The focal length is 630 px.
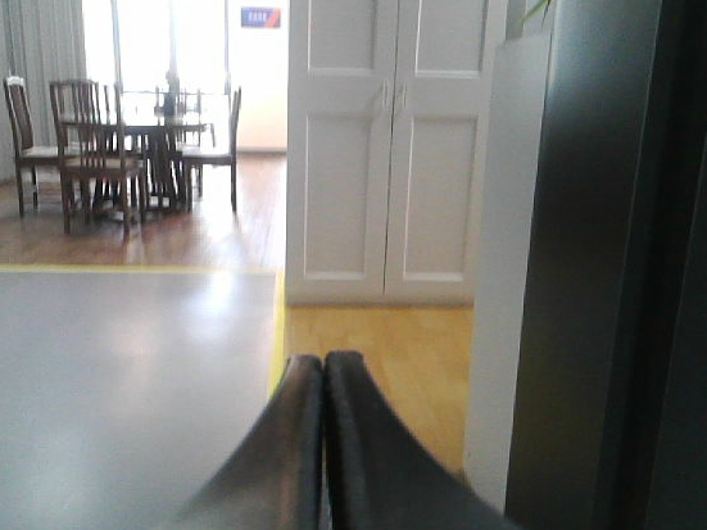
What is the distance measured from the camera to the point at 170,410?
1.97 metres

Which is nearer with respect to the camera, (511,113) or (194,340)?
(511,113)

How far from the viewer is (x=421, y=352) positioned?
2300 millimetres

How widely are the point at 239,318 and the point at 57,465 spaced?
3.386 ft

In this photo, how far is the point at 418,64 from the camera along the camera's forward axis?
246.3 cm

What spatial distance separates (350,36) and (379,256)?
0.89 m

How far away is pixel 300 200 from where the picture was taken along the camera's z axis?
2.58 meters

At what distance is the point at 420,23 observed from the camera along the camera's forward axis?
242.3 centimetres

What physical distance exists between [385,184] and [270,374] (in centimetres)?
92.5

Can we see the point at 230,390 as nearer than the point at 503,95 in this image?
No

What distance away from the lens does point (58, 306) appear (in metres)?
2.78

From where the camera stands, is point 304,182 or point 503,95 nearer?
point 503,95

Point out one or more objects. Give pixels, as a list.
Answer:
- dark upright panel [606, 252]

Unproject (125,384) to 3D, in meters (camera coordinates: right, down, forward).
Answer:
(-0.770, 0.402, 2.120)

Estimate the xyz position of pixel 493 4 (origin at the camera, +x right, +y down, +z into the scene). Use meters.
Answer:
(0.535, -1.000, 2.428)

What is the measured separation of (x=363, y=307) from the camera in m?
2.71

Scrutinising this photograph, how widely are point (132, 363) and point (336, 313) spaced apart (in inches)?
32.64

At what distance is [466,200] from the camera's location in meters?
2.65
